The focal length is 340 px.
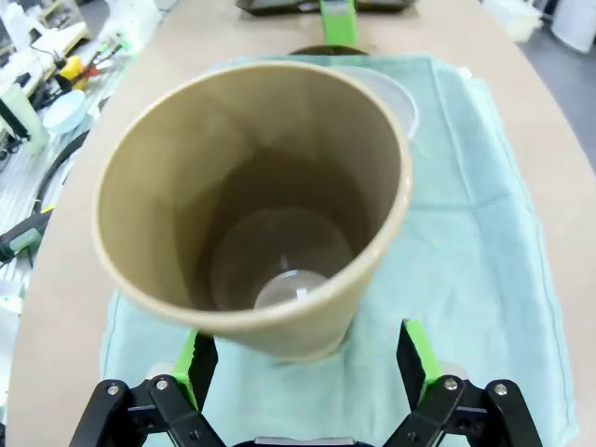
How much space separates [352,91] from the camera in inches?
3.68

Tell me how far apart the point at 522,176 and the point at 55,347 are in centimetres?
45.5

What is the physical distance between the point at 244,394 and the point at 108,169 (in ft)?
0.550

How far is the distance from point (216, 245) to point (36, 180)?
0.655 metres

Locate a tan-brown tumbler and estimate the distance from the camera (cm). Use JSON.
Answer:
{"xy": [252, 206], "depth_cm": 15.0}

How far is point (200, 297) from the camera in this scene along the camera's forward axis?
0.137m

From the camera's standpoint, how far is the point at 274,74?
4.01 inches

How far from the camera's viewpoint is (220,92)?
0.105 metres

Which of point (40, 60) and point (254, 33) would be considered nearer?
point (254, 33)

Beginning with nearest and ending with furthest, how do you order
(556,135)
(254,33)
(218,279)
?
1. (218,279)
2. (556,135)
3. (254,33)

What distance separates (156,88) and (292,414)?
1.324 ft

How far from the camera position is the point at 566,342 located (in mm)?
191

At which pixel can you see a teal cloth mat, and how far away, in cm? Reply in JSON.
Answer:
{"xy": [475, 234], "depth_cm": 23.2}

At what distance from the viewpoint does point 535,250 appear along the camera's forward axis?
0.226 meters

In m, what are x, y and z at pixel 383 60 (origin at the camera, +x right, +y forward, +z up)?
(0.089, 0.317, 0.181)

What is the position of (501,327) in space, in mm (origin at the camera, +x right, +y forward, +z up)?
(138, 195, -65)

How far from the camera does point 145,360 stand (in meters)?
0.215

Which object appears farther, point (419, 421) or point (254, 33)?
point (254, 33)

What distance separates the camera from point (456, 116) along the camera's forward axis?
0.282m
